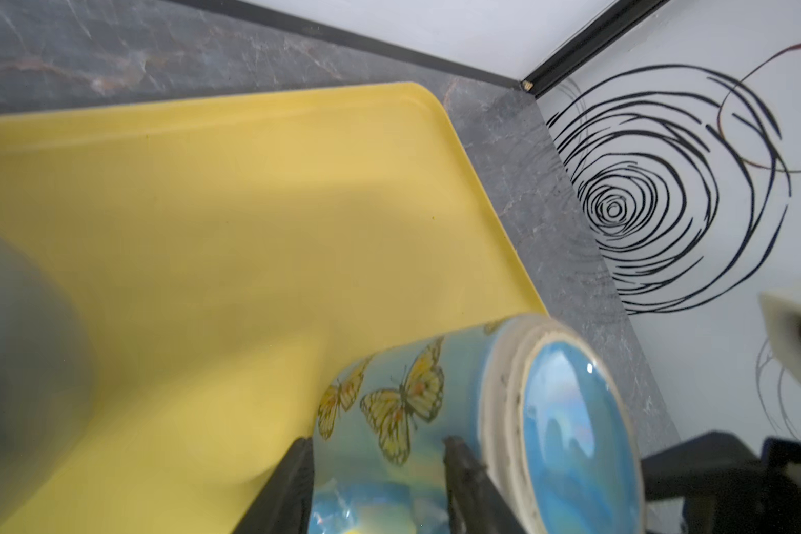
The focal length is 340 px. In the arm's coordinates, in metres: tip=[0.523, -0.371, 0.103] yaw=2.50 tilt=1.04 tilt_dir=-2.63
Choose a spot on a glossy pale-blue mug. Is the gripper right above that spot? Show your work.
Glossy pale-blue mug: pixel (508, 383)
Where the gripper would land: (266, 444)
Gap right in the image: about 0.031 m
Gap up in the image: about 0.017 m
Image right, in the arm's axes = (cos(yaw), sin(yaw)) = (cos(2.50), sin(2.50)) = (-0.801, 0.598)
Image up, in the arm's axes = (-sin(yaw), cos(yaw)) = (-0.598, -0.801)
Move = gap right * image right + gap up * image up = 0.031 * (-0.801, 0.598) + 0.017 * (-0.598, -0.801) = (-0.035, 0.005) m
New position = tip + move = (0.523, -0.371) + (-0.035, 0.005) = (0.488, -0.366) m
Distance to move = sqrt((-0.035)^2 + 0.005^2) = 0.035 m
Lined up (within 0.02 m)? 0.035 >= 0.02, so no
